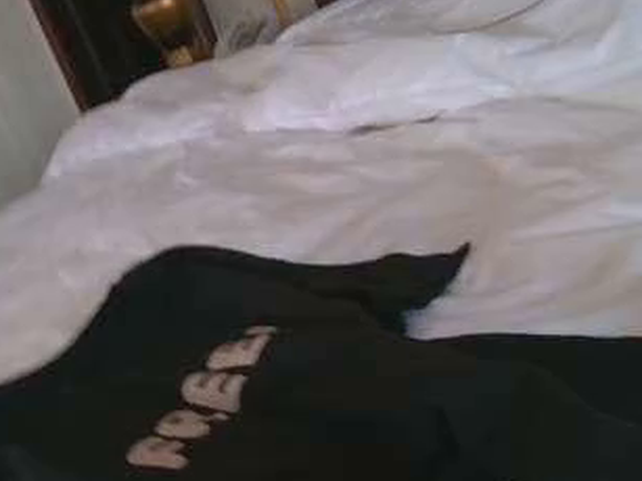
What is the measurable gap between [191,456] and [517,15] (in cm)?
82.3

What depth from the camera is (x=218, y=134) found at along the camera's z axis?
144.5cm

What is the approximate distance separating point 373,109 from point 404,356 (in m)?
0.74

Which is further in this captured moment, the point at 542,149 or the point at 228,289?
the point at 542,149

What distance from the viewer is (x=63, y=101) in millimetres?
3835

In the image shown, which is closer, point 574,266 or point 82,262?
point 574,266

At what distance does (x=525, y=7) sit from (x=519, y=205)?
1.627 ft

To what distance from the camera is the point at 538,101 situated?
38.39 inches

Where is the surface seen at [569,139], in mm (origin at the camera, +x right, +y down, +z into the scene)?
(253, -102, 869)

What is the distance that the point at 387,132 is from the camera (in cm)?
113.8

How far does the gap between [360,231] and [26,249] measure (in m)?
0.58

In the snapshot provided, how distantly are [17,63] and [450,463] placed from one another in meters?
3.66

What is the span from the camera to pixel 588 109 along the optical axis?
910mm

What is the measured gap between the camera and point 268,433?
536mm

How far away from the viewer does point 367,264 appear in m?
0.77

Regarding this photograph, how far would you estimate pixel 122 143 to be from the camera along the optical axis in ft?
5.53

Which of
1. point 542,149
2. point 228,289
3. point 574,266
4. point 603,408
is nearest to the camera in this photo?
point 603,408

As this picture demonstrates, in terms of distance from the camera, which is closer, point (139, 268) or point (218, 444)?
point (218, 444)

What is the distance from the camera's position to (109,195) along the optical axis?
1.31 meters

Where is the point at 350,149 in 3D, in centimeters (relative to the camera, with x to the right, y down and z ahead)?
(3.7, -11.9, 111.7)

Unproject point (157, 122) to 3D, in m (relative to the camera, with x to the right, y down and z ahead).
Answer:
(-0.321, -0.229, 1.628)

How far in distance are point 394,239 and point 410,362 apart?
0.33 metres

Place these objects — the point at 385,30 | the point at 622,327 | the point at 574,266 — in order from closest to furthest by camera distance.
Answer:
the point at 622,327
the point at 574,266
the point at 385,30
